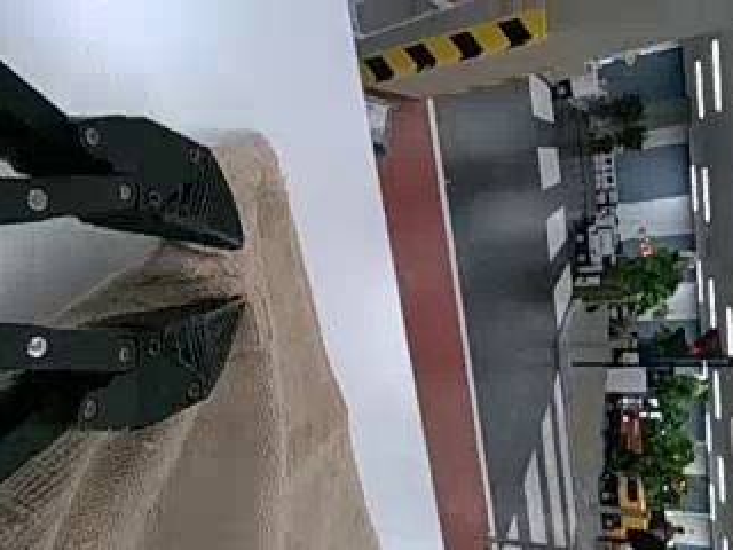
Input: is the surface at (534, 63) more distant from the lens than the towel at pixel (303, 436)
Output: Yes.
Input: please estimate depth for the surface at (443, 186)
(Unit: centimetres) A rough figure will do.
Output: Close to 310 centimetres.
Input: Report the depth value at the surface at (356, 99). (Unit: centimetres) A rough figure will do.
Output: It's about 45 centimetres away.
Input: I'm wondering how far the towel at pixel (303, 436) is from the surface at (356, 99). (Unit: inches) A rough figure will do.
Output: About 11 inches.
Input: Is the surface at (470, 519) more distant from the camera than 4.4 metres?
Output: No.
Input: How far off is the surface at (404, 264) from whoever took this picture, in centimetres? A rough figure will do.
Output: It's roughly 251 centimetres from the lens.
